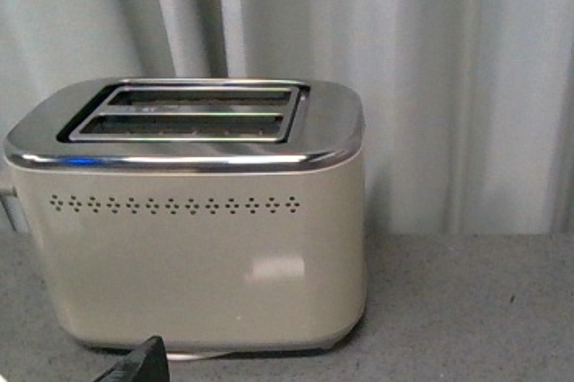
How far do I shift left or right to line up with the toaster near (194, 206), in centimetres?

Left: 12.0 centimetres.

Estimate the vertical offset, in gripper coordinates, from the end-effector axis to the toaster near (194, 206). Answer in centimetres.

Down: 13.6 centimetres.

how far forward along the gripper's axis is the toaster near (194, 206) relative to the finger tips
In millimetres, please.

Roughly 289 millimetres.

